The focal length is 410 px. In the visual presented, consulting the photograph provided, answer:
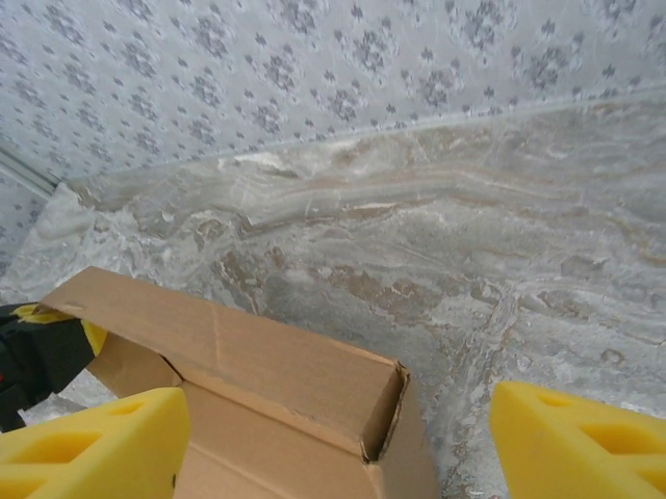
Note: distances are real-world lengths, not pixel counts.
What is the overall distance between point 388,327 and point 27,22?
22.06 inches

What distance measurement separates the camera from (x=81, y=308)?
0.272 metres

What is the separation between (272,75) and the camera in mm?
495

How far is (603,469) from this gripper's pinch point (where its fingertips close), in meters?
0.052

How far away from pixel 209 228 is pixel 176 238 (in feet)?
0.183

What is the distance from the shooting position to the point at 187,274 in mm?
523

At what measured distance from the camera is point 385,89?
0.484m

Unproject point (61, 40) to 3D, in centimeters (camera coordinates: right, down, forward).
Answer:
(-34.1, -26.3, 50.3)

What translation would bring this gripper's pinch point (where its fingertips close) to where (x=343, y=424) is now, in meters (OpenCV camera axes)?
(0.003, 0.037, 0.073)

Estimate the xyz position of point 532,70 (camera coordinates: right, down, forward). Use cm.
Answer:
(21.0, -19.1, 42.7)

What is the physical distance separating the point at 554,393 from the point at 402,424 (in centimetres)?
11.0

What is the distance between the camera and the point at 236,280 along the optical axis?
486 mm

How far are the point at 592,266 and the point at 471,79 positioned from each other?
241 millimetres

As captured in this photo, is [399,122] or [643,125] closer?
[643,125]

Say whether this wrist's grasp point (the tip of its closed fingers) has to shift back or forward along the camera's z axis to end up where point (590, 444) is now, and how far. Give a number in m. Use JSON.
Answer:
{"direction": "back", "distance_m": 0.030}

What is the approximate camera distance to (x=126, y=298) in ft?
0.888

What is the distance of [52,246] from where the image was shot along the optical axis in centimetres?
68.1

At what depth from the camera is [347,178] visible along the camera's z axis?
50.0cm

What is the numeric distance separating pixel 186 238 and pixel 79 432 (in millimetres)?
514

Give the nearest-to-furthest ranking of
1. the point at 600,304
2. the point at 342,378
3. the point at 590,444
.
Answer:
the point at 590,444 → the point at 342,378 → the point at 600,304

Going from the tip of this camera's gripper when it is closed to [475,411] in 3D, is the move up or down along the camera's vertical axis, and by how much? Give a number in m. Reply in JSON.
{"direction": "down", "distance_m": 0.093}

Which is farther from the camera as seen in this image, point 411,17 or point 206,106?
point 206,106

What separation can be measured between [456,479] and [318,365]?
0.190m

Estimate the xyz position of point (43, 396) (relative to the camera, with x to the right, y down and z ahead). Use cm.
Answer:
(-21.5, 10.8, 29.7)

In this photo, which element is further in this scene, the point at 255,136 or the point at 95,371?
the point at 255,136

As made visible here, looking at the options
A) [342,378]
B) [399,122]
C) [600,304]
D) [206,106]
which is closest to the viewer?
[342,378]

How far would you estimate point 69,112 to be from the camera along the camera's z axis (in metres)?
0.624
